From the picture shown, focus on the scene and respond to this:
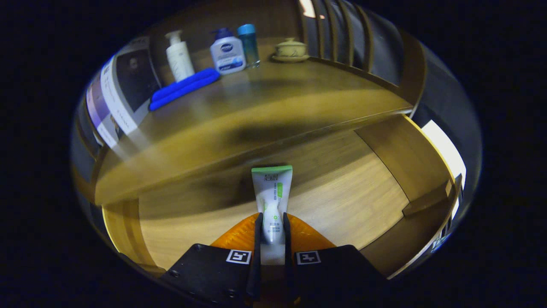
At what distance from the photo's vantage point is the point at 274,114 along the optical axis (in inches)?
4.24

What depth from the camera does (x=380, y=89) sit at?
0.150 m

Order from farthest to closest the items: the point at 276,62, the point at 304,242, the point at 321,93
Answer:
the point at 276,62, the point at 321,93, the point at 304,242

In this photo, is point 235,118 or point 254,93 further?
point 254,93

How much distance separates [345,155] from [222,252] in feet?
0.730

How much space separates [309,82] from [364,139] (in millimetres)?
157

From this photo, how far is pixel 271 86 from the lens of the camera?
0.496 ft

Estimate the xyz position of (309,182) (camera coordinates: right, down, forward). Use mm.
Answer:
(46, 36, 194)

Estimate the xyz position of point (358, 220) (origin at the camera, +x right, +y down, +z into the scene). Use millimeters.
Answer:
(109, 94, 148)

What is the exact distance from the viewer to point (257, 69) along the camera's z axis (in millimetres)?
228

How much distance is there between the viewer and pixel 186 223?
15.8 centimetres

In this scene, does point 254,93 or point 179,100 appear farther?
point 179,100

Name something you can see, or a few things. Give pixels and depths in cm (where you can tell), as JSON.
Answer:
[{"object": "blue case", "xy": [183, 88], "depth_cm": 16.5}, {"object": "white pump bottle", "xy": [179, 56]}, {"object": "countertop", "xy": [273, 107], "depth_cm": 11.6}, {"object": "white-and-green tube", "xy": [272, 201]}, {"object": "lidded teacup", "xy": [290, 49]}, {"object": "blue-capped lotion bottle", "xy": [227, 52]}]

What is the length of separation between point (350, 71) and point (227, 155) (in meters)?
0.292

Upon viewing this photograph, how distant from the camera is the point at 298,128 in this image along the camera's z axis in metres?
0.094

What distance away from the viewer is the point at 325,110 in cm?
10.9

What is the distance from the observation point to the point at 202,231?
0.502ft

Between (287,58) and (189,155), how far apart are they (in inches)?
12.18
